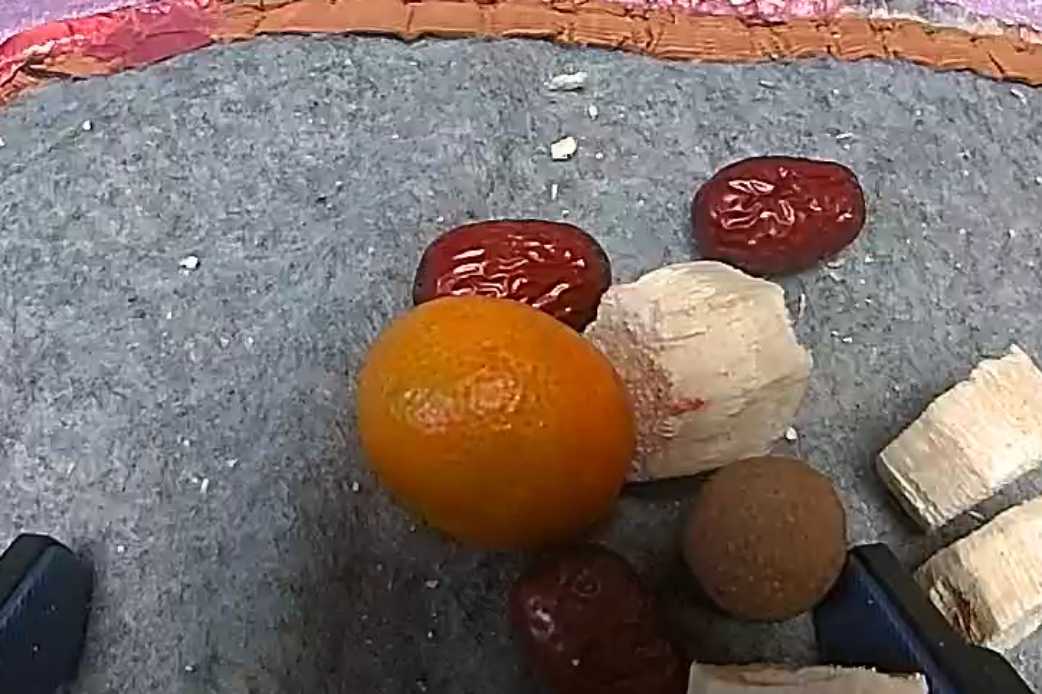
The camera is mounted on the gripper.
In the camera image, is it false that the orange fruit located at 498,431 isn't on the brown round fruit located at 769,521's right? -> no
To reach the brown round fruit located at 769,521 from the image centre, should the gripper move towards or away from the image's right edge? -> towards
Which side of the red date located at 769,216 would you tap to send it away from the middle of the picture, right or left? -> left
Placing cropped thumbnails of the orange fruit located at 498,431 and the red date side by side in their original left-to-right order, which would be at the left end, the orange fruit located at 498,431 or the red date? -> the orange fruit
